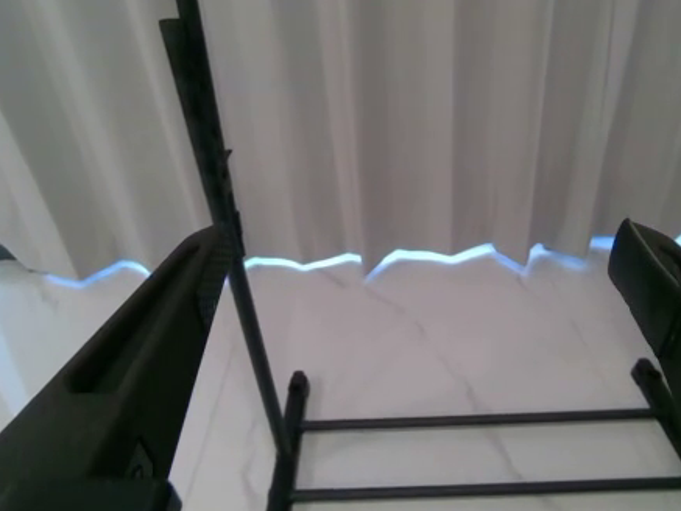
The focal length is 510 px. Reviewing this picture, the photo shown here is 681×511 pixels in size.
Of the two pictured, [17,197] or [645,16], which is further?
[17,197]

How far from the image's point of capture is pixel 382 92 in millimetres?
1198

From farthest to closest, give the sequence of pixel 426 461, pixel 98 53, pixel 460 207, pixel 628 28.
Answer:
pixel 460 207 > pixel 98 53 > pixel 628 28 > pixel 426 461

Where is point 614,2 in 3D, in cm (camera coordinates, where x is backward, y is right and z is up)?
(-103.6, 59.4, 54.8)

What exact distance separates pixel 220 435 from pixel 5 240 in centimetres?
92.5

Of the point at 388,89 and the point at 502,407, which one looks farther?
the point at 388,89

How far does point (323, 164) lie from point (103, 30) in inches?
22.59

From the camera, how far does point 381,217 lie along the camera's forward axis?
1.370 metres

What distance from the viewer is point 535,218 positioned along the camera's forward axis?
51.71 inches

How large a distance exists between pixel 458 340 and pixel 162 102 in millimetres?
893

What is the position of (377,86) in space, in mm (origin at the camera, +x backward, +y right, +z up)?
(-1191, 92, 401)

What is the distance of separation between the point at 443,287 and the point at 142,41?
3.048 ft

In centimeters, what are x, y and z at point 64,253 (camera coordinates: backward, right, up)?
(-144.5, -75.0, 0.7)

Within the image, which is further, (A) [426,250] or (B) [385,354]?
(A) [426,250]

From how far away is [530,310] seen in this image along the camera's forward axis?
122.8 centimetres

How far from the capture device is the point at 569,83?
3.734 feet

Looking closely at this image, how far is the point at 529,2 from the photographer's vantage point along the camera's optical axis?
3.458 ft

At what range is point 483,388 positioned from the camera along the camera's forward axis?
3.435 ft

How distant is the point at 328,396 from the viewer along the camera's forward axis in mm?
1082

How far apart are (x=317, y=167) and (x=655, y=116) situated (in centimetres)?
85.2

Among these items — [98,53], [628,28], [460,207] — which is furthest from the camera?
[460,207]

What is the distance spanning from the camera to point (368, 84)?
1185 mm

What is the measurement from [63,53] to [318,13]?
590 mm
